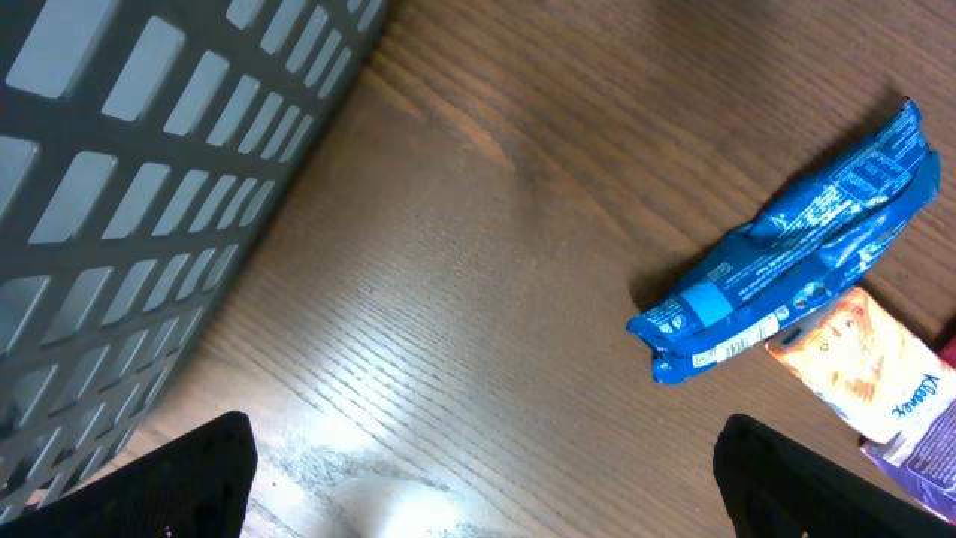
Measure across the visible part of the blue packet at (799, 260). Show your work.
Physical size ≈ 5.7 cm
Endpoints: (762, 211), (829, 300)
Size in the image = √((829 - 762)² + (300 - 211)²) = 111 px
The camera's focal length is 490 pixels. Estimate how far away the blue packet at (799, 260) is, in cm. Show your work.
Depth = focal length · physical size / size in the image = 490 · 5.7 / 111 = 25.2 cm
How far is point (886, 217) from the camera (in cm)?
25.2
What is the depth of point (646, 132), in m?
0.28
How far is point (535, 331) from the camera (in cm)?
28.7
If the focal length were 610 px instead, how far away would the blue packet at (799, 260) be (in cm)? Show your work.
Depth = focal length · physical size / size in the image = 610 · 5.7 / 111 = 31.3 cm
